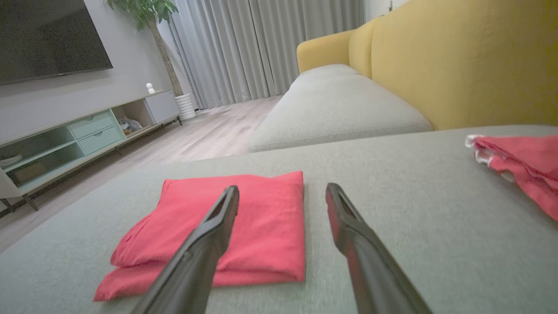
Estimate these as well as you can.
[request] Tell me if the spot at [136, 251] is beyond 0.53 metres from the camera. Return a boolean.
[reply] false
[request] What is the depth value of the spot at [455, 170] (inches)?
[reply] 11
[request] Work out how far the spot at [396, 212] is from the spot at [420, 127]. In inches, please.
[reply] 18
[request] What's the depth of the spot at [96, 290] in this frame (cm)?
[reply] 21
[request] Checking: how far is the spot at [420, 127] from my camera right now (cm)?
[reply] 56
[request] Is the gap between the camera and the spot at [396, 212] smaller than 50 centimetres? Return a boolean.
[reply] true
